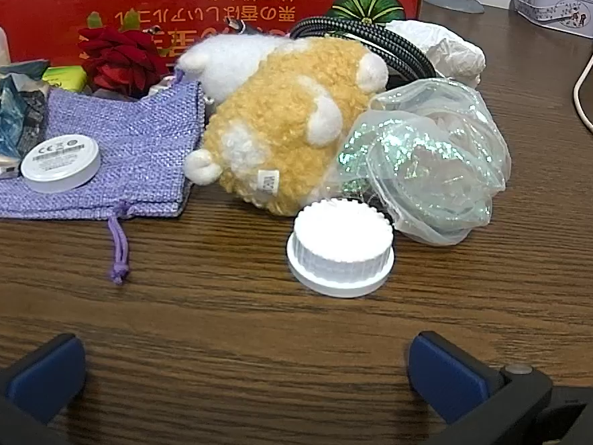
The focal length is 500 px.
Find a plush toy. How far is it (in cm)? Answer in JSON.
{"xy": [271, 141], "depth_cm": 18.5}
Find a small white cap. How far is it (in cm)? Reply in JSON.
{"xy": [341, 241], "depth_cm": 17.6}
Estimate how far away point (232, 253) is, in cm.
19.5
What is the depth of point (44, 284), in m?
0.181
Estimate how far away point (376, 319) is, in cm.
16.8
